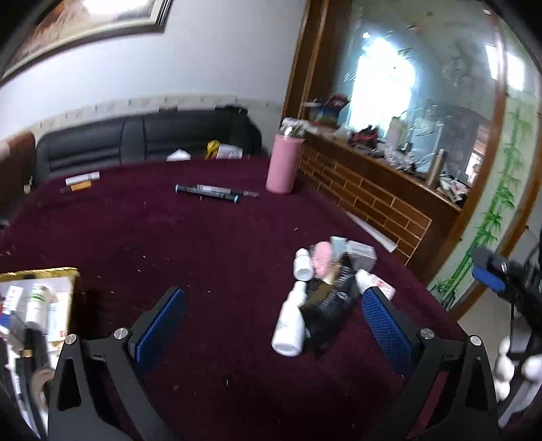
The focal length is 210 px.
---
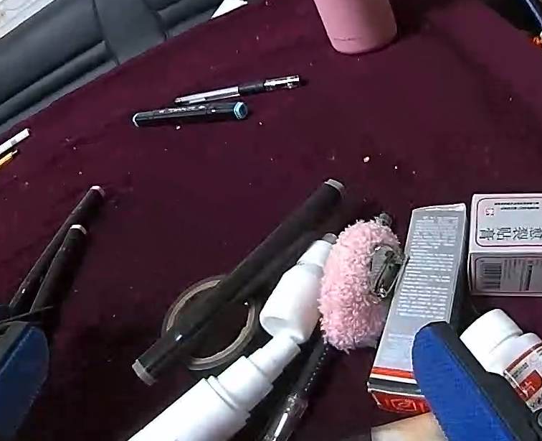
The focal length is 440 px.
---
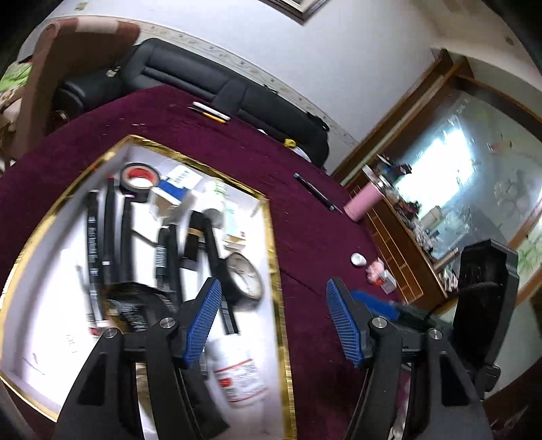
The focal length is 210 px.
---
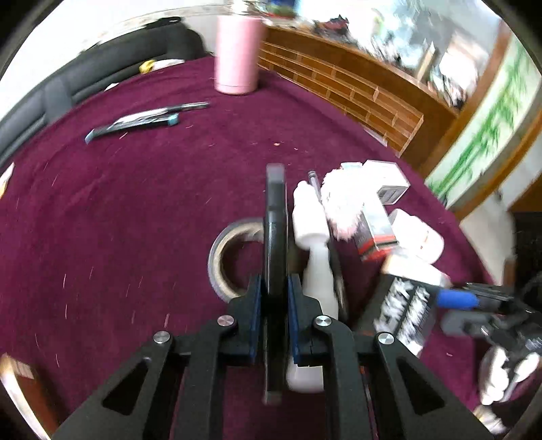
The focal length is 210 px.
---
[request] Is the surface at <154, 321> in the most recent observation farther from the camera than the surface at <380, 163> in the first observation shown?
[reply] nope
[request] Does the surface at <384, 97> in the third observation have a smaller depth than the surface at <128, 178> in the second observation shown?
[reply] nope
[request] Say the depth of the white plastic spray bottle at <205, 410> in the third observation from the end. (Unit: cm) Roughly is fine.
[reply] 18
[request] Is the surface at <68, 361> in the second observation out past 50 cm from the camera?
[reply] nope
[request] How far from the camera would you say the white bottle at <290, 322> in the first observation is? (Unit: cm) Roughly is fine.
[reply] 22
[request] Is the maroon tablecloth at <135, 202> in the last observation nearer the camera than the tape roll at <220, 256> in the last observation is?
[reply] nope
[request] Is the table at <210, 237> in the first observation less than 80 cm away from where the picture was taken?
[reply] yep
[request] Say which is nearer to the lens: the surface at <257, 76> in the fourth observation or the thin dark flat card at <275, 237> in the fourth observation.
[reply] thin dark flat card at <275, 237> in the fourth observation
